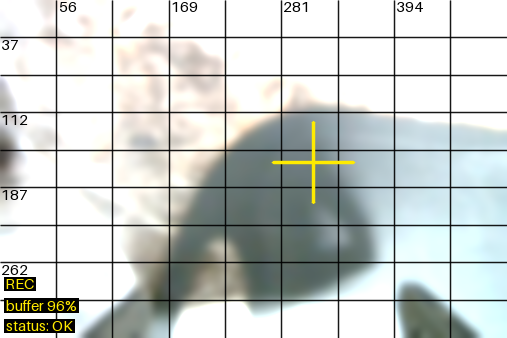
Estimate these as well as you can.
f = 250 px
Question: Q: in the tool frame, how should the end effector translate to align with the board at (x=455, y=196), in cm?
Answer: 8.6 centimetres right, 2.3 centimetres up

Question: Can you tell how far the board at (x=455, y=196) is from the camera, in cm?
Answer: 11.4 centimetres

